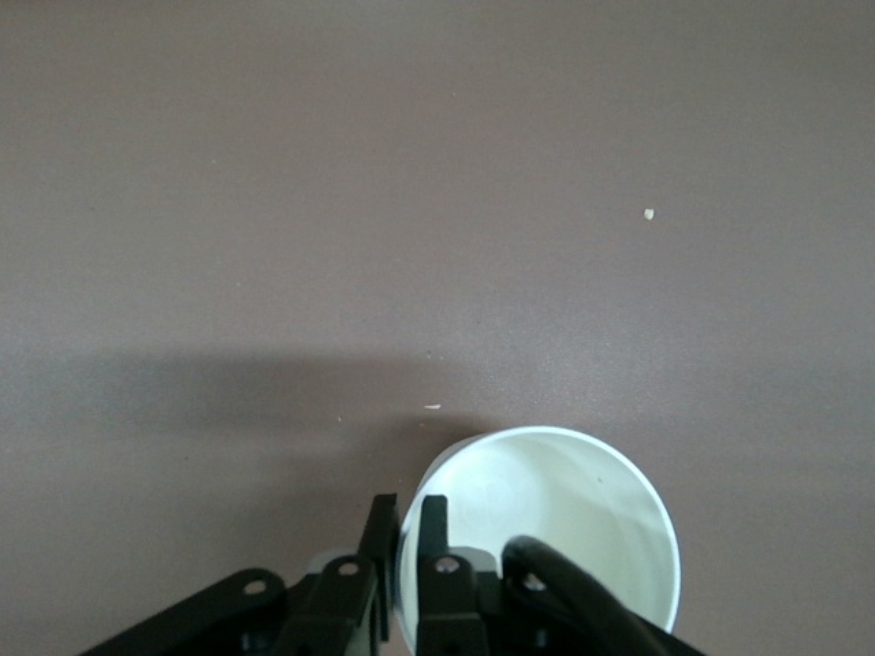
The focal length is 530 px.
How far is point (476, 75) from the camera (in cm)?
23.4
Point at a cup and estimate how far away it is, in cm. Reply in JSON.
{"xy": [548, 484], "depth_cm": 19.3}
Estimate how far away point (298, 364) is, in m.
0.218
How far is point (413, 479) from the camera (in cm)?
21.4
